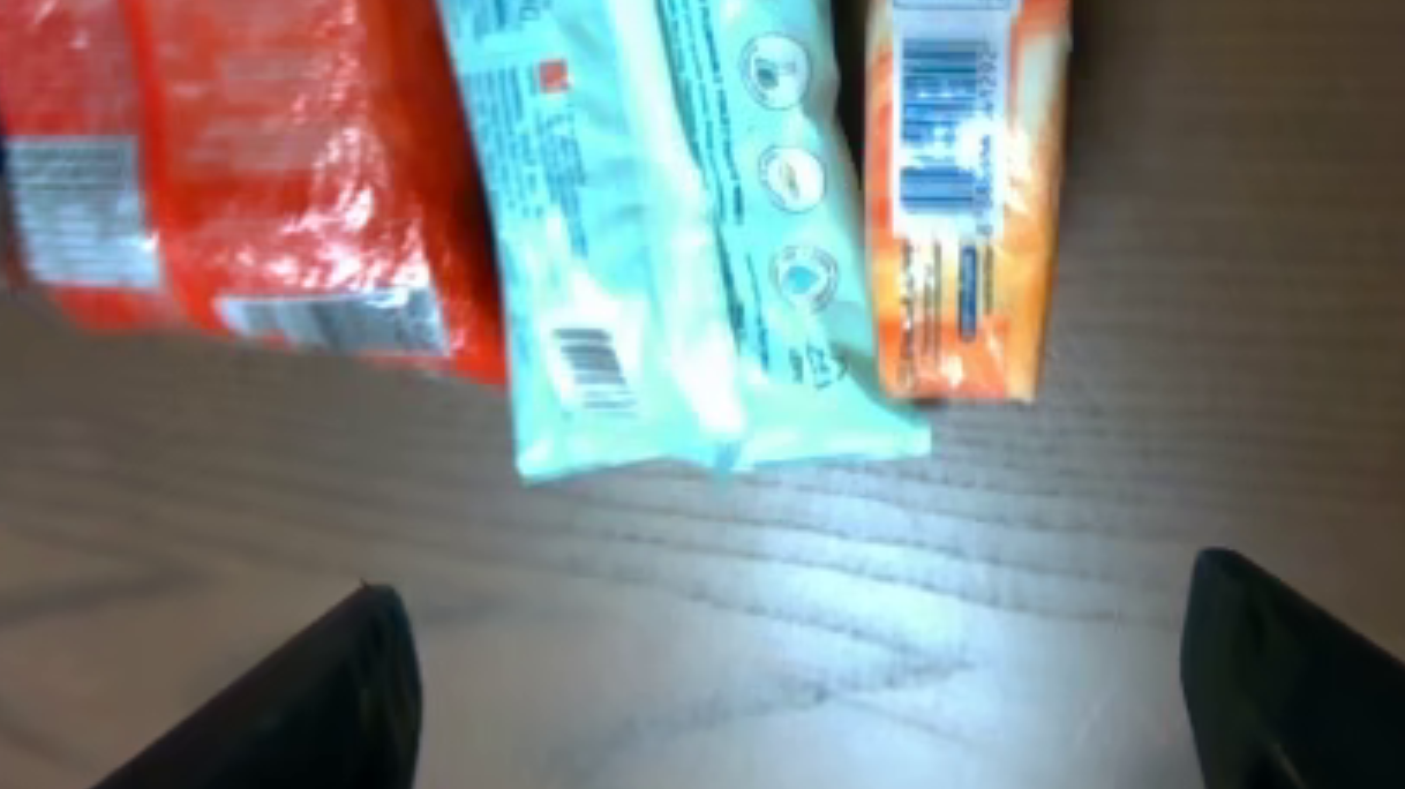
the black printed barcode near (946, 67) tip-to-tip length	25mm
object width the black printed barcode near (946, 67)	12mm
